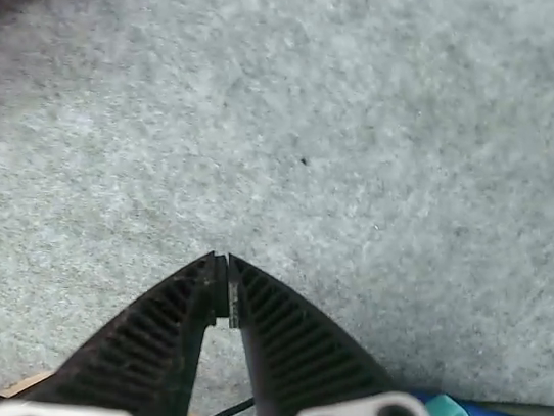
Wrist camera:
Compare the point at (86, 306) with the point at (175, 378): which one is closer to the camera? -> The point at (175, 378).
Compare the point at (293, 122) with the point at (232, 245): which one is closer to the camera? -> The point at (293, 122).
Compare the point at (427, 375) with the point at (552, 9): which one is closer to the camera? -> The point at (552, 9).
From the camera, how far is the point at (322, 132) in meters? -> Approx. 0.193 m.
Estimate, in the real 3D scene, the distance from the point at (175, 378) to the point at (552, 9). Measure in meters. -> Approx. 0.175 m.
